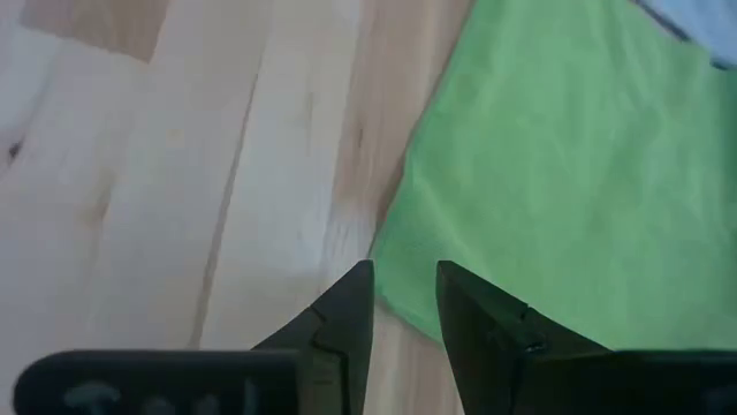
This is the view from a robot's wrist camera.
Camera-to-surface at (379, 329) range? about 177 mm
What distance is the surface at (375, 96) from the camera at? about 200 mm
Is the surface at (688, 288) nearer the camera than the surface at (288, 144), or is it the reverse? the surface at (288, 144)
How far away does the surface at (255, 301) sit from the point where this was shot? about 159 mm
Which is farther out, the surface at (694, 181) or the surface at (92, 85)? the surface at (694, 181)
